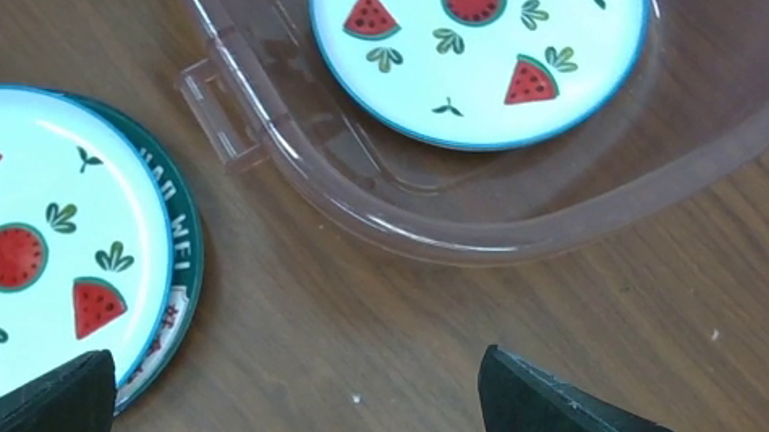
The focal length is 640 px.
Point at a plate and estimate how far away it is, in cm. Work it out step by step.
Pixel: (480, 16)
Edge pixels: (313, 19), (646, 19)
Apparent span = 646 - 313 = 333 px
True span ≈ 20.6 cm
Depth = focal length · true span / apparent span = 640 · 20.6 / 333 = 39.6 cm
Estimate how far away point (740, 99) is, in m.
0.40
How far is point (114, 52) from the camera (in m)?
0.42
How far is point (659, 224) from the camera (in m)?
0.39
